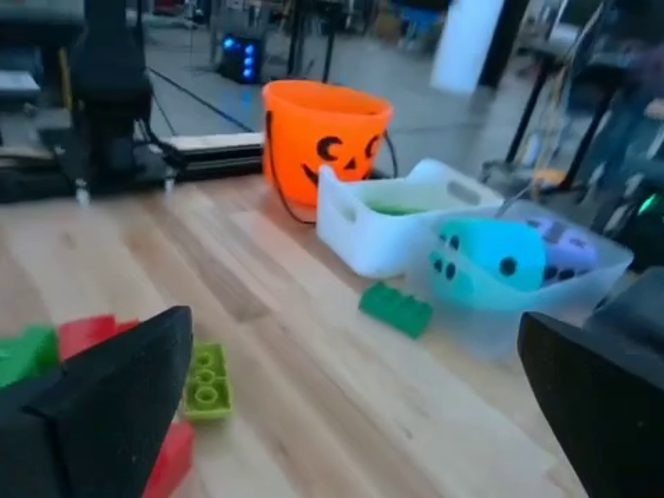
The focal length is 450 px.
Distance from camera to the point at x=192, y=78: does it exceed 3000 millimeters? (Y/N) Y
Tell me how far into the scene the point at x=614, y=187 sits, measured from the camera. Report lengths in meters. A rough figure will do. Roughly 2.82 meters from the viewpoint.
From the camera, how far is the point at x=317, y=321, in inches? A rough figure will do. About 16 inches.
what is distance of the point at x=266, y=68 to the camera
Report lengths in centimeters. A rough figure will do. I'd say 543 centimeters.
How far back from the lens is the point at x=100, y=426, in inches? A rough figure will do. 3 inches from the camera.
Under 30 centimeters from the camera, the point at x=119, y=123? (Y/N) N
